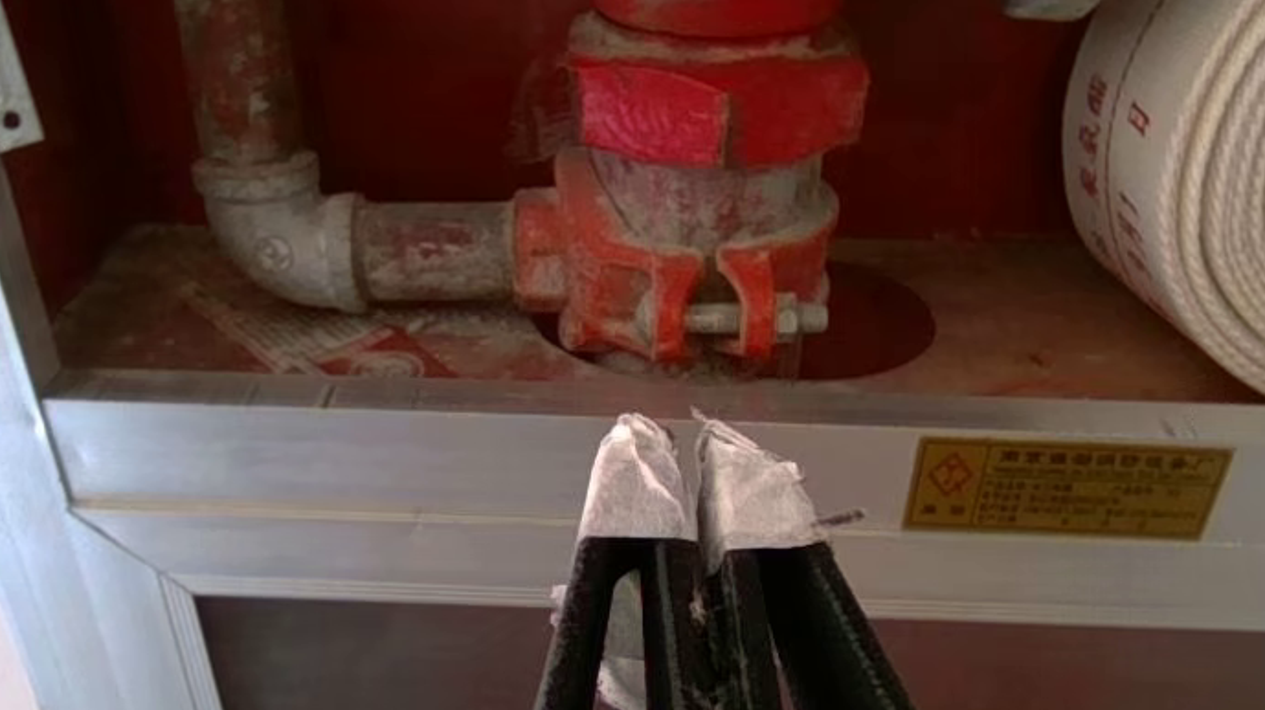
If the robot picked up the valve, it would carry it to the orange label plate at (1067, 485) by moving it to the right in the frame.
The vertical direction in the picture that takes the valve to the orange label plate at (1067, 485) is down.
